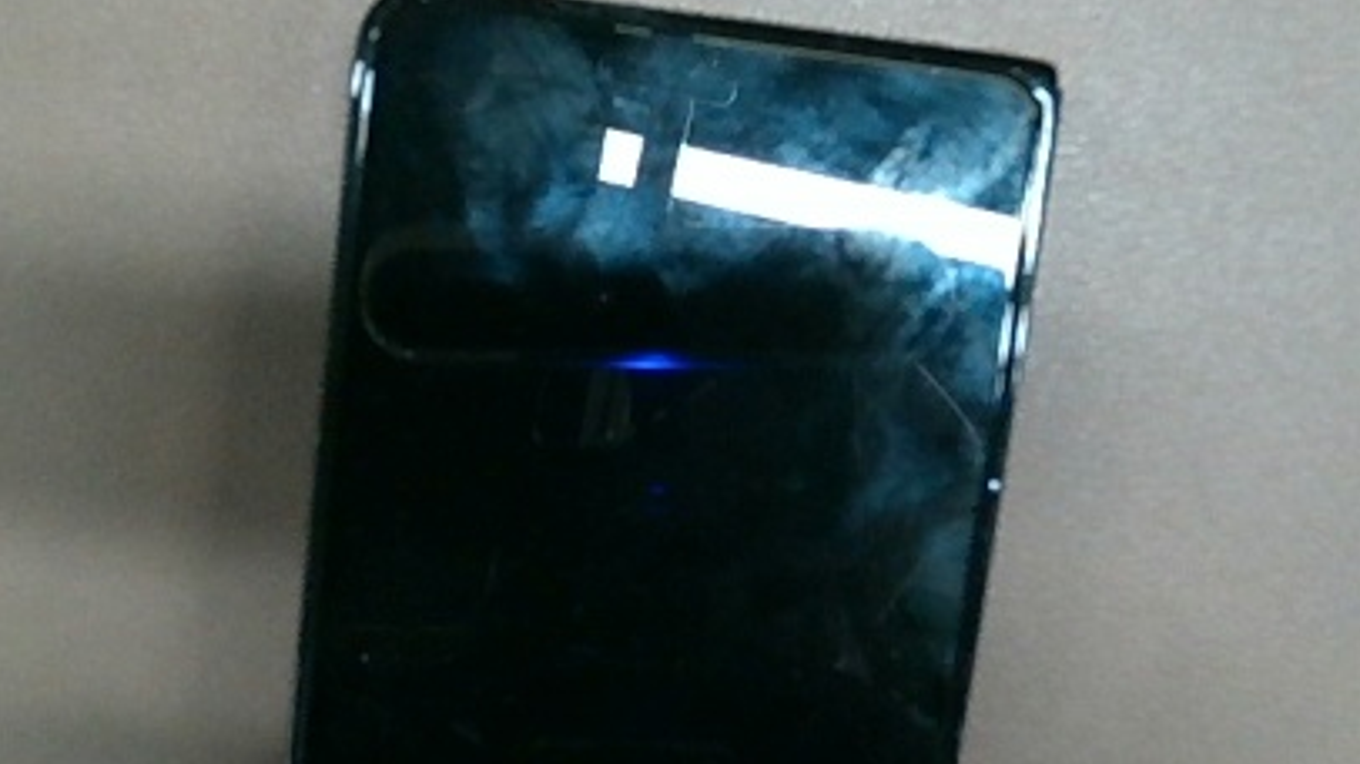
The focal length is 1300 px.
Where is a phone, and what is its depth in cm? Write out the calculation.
Position in the image: (685, 279)
Opposite edges: (306, 598), (964, 678)
Span in pixels = sqrt((964 - 306)^2 + (678 - 598)^2) = 663 px
Actual span: about 6.8 cm
Depth = focal length * actual span / span in pixels = 1300 * 6.8 / 663 = 13.3 cm
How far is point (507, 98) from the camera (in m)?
0.127
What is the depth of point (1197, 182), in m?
0.142
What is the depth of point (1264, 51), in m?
0.140
